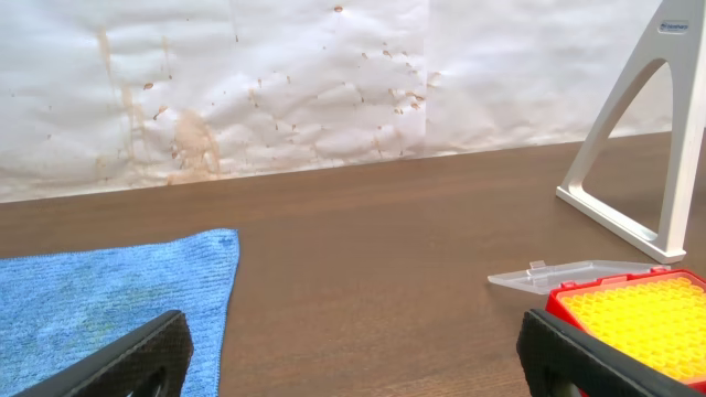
The white paper-covered wall @ x=276, y=76 and pixel x=145, y=315 sit about 38 centimetres from each other.
The white paper-covered wall @ x=276, y=76 appears at a camera distance of 55 centimetres.
The depth of pixel x=539, y=71 is 62 centimetres.
Between pixel x=688, y=330 and pixel x=145, y=315, the greater distance from the camera belongs to pixel x=145, y=315.
